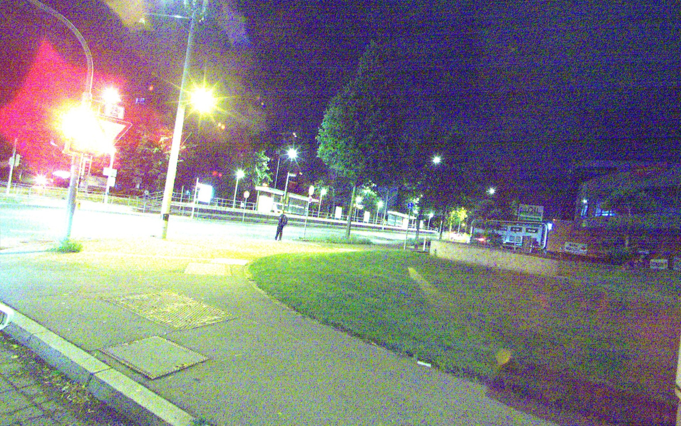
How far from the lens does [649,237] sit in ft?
34.4

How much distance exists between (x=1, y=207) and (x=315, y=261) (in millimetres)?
18144

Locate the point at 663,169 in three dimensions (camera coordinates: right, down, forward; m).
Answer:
(36.72, -5.87, 39.99)

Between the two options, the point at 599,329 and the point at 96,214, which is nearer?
the point at 599,329

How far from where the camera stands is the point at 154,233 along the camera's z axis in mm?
15995

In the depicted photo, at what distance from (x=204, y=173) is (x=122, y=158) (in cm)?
2389

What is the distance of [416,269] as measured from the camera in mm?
7076

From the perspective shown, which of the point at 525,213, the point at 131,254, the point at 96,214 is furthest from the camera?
the point at 525,213

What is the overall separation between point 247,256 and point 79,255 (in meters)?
4.07

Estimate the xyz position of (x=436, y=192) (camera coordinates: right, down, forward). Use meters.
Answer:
(9.70, -2.93, 36.02)

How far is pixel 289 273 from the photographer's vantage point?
24.8 ft

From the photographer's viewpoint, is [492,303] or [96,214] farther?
[96,214]

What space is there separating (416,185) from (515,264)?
29050 mm

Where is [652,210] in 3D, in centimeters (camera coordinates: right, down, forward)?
(928, -34, 1046)

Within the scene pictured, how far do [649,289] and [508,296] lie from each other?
13.8 ft

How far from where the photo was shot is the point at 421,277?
6601 mm

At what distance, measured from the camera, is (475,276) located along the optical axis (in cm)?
657

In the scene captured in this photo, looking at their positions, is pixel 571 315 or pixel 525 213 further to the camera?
pixel 525 213

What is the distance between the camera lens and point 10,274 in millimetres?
42420

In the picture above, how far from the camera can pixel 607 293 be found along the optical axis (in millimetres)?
6282

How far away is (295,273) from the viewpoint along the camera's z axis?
24.4 feet

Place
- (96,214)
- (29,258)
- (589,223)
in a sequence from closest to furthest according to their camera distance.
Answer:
(29,258) < (96,214) < (589,223)

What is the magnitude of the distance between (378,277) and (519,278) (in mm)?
2629
